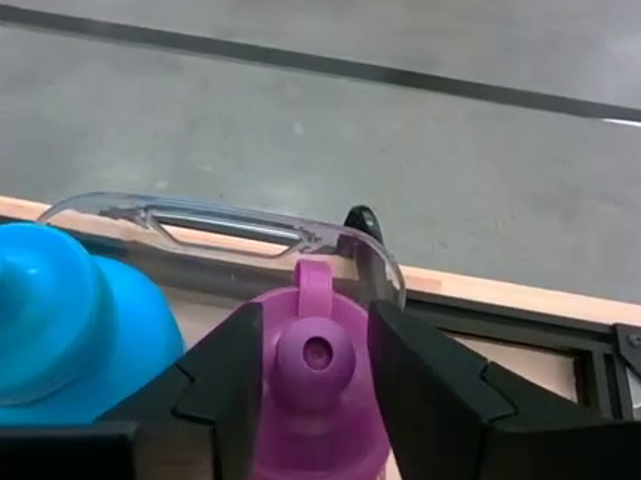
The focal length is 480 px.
(1) what is distance of pixel column 577, row 132 to the camera
(A) 2.6 feet
(B) 5.1 feet
Solution: (B)
(2) What's the depth of pixel column 86, row 387 in this frame?
(A) 0.2 feet
(B) 0.9 feet
(C) 0.5 feet
(D) 1.7 feet
Solution: (C)
(3) Find the real distance, not the image one, between pixel column 577, row 132 and pixel column 426, row 184.
(A) 3.4 feet
(B) 0.9 feet
(C) 1.8 feet
Solution: (C)
(4) In this picture, how far from the camera is pixel column 58, row 129?
(A) 4.4 feet
(B) 2.4 feet
Solution: (A)
(5) What's nearer the camera in this picture, pixel column 407, row 230 or pixel column 434, row 433?
(A) pixel column 407, row 230
(B) pixel column 434, row 433
Solution: (B)
(6) How far is pixel column 426, row 184 from me, looking through this camera?
(A) 2.4 feet
(B) 4.6 feet
Solution: (B)
(7) Quick one: depth of pixel column 25, row 181?
(A) 6.0 feet
(B) 12.6 feet
(C) 8.7 feet
(D) 4.1 feet
Solution: (D)
